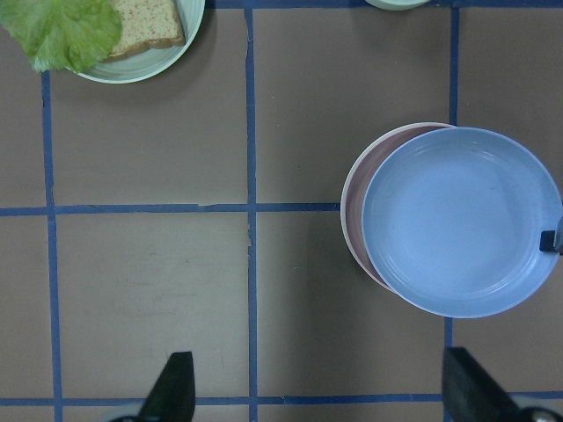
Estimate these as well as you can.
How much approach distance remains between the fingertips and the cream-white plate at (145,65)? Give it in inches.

13.2 in in the pointing direction.

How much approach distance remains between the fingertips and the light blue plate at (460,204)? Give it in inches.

11.7 in in the pointing direction.

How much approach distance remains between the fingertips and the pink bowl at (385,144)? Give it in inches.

12.5 in in the pointing direction.

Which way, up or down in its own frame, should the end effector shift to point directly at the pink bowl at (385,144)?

It's up.

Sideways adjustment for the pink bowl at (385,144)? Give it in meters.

0.101 m right or so.

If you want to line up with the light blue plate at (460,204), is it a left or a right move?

That's right.

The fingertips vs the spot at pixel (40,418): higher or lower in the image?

The fingertips are higher in the image.

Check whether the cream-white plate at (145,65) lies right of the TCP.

Nope.

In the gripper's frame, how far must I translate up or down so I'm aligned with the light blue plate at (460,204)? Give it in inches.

You'd move 1.3 in up.

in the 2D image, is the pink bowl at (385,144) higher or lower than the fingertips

The pink bowl at (385,144) is higher in the 2D image.

